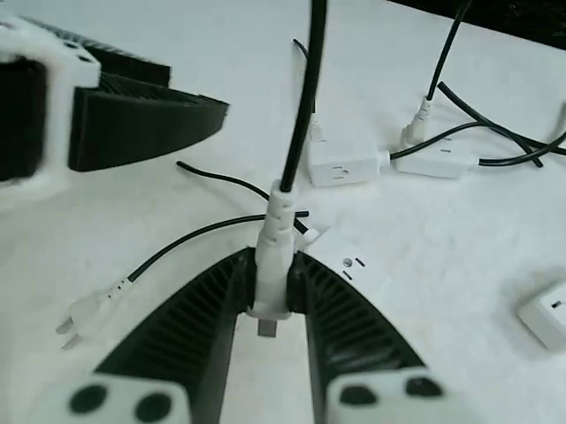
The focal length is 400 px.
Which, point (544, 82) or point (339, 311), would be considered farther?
point (544, 82)

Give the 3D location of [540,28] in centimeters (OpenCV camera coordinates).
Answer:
(37.2, -27.4, 59.4)

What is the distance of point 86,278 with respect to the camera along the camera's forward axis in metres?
0.27

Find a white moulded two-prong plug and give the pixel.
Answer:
(267,299)

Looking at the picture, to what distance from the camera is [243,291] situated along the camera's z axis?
122 millimetres

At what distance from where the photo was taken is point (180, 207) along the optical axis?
0.30m

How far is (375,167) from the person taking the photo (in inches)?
10.74

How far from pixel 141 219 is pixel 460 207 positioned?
0.749 feet

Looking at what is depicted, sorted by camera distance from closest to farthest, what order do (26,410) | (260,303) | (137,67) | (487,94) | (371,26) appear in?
(260,303)
(137,67)
(26,410)
(487,94)
(371,26)

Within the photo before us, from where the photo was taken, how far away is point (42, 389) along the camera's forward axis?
0.23 m

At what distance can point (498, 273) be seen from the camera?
9.88 inches

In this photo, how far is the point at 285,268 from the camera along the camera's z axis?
0.414 feet

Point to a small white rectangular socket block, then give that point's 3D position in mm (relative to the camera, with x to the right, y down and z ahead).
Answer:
[349,263], at (36, 32, 245)

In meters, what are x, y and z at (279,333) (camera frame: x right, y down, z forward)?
(-0.008, 0.072, 0.237)

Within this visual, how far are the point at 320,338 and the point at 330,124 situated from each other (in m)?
0.27

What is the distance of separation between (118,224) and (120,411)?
0.24 m

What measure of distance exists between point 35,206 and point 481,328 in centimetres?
32.1

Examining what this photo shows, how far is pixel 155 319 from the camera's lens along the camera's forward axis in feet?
0.32

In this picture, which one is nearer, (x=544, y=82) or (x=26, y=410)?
(x=26, y=410)
